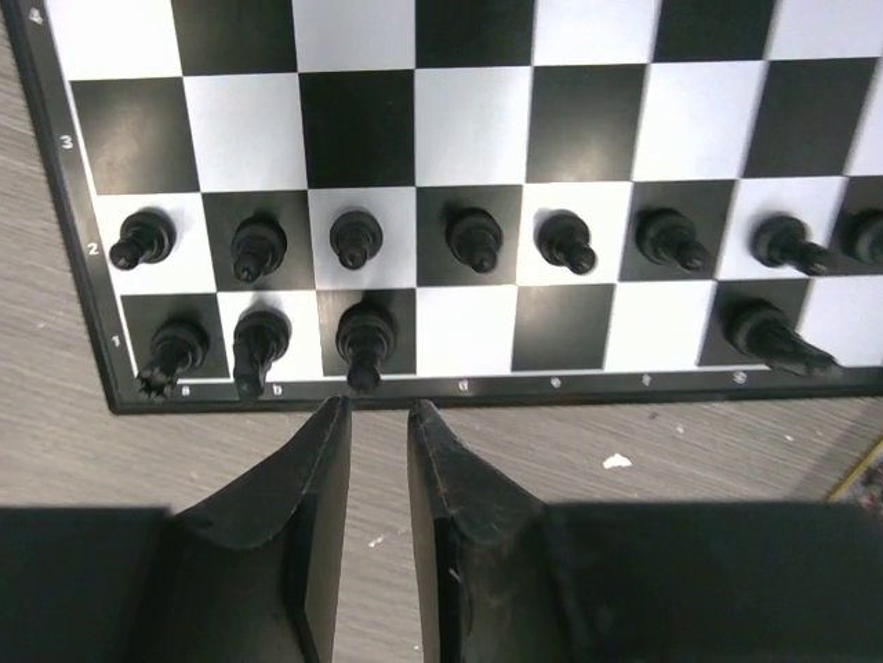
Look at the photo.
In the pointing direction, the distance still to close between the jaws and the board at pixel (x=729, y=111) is 0.072 metres.
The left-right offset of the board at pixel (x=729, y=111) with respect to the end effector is 0.098 metres right.
